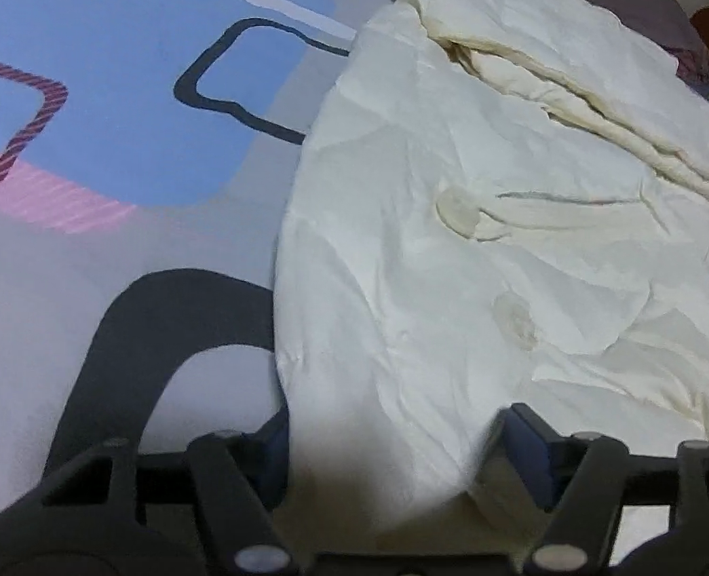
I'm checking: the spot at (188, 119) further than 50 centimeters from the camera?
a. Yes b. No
b

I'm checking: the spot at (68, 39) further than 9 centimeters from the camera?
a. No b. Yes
b

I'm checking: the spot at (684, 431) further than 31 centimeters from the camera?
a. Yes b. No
b

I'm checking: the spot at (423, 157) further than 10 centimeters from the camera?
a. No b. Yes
b

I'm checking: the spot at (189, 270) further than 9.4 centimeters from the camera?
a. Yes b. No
a

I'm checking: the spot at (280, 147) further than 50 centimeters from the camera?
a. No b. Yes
a

